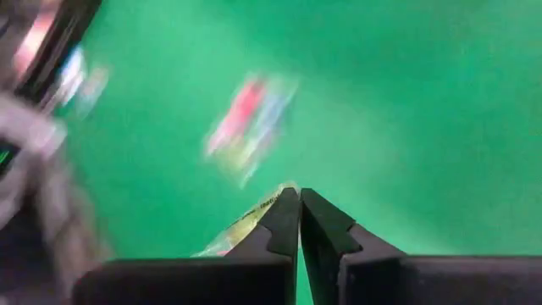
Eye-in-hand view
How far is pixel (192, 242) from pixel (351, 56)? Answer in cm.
29.4
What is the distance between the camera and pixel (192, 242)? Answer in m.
0.358
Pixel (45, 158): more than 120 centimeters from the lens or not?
No
